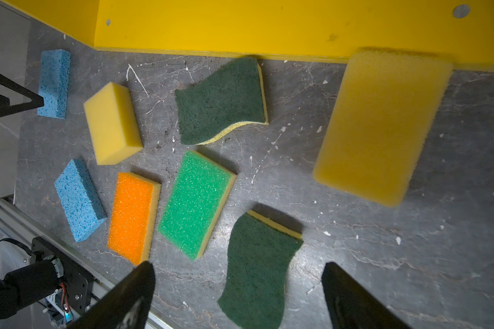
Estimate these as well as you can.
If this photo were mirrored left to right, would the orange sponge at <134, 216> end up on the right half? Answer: Yes
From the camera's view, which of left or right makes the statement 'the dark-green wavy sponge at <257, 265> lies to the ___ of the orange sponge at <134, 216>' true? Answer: Right
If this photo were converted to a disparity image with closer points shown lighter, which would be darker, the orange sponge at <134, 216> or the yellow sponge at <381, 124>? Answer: The orange sponge
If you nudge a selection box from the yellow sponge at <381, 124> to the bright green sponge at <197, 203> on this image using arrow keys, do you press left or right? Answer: Left
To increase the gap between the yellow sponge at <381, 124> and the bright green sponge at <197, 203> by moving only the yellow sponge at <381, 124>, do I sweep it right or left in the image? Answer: Right
